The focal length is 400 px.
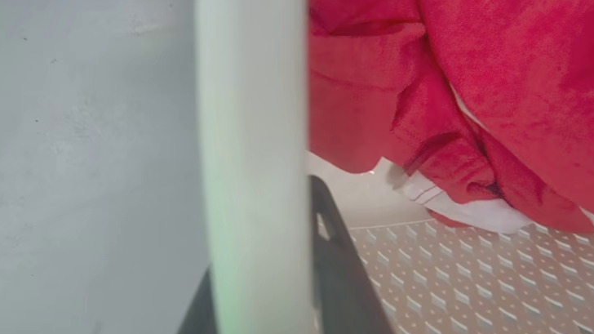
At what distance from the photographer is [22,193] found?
0.734ft

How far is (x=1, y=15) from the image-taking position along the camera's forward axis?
19.0 centimetres

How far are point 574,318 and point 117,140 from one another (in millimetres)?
245

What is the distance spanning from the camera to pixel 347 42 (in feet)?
0.559

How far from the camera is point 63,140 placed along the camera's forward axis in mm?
217

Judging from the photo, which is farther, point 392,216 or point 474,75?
point 392,216

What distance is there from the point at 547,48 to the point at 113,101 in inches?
8.69

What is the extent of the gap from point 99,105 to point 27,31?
0.049 m

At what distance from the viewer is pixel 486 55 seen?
0.618 feet

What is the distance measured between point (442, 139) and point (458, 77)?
0.119 feet

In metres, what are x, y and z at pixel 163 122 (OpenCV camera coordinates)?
(-0.075, -0.025, 0.224)

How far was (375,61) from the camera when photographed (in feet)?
0.564

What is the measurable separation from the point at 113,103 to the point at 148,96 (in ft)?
0.060

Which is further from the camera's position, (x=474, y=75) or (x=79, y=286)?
(x=79, y=286)

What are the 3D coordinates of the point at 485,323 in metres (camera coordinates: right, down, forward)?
(0.085, 0.071, 0.180)

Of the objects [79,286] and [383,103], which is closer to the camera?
[383,103]

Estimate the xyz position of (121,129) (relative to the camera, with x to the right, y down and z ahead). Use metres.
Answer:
(-0.097, -0.021, 0.221)

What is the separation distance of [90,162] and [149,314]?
111 millimetres

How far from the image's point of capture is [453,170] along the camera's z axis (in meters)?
0.214

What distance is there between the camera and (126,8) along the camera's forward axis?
19.9cm

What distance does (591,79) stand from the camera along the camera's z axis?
0.606 ft
